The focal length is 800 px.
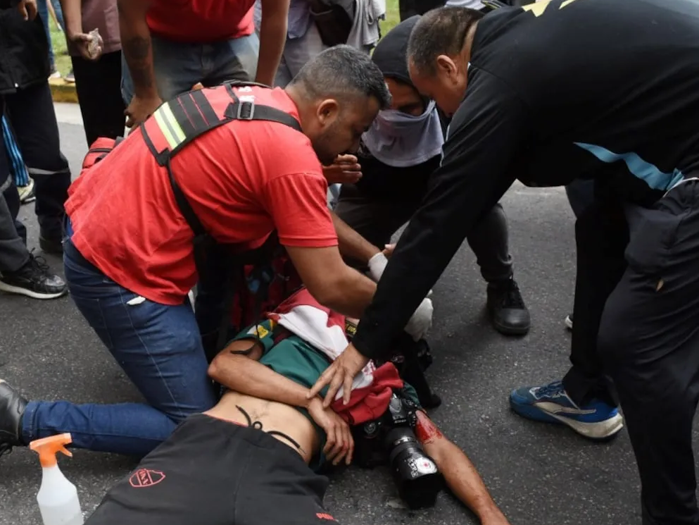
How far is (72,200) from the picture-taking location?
2509 millimetres

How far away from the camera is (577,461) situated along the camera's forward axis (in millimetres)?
2393

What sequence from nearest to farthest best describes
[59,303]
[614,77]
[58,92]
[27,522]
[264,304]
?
[614,77] → [27,522] → [264,304] → [59,303] → [58,92]

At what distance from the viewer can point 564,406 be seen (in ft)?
8.27

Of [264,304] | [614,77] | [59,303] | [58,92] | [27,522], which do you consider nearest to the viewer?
[614,77]

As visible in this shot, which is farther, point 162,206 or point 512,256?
point 512,256

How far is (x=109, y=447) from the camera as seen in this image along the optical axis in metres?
2.34

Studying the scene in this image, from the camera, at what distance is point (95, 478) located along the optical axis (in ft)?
7.81

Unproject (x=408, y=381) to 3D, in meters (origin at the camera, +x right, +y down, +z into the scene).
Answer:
(0.20, 0.39, 2.64)

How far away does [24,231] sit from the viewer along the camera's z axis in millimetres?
3685

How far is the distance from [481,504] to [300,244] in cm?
86

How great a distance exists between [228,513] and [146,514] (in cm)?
18

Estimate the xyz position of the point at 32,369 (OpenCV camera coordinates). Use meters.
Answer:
(-1.15, 0.39, 2.97)

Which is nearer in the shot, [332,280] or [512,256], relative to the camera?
[332,280]

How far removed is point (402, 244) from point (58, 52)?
745cm

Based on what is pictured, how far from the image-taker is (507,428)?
2573mm

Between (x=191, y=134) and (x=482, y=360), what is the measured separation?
1.37m

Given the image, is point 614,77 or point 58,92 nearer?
point 614,77

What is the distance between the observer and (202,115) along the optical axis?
89.3 inches

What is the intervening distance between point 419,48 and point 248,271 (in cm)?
94

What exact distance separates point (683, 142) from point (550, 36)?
1.29ft

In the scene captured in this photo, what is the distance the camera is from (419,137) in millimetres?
3042

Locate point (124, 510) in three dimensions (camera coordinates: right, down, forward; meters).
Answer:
(-0.51, 0.56, 1.85)
